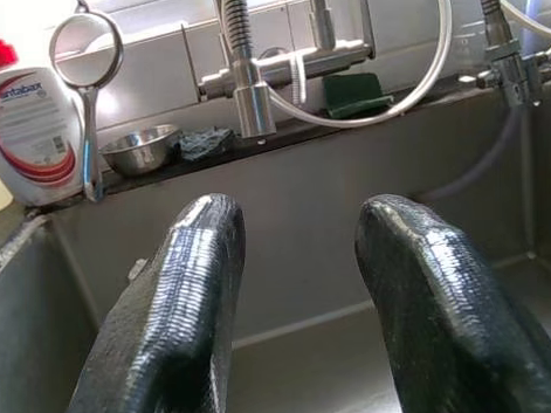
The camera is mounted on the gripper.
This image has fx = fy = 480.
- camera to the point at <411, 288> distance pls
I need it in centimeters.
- Estimated at 7.3 centimeters.
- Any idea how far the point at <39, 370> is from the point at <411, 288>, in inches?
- Around 14.9 inches.
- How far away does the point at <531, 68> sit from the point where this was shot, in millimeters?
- That's 376 millimeters.
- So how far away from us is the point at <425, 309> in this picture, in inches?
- I'd estimate 2.7 inches.
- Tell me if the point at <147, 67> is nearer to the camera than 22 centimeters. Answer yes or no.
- no
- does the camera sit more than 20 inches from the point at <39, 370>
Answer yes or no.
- no
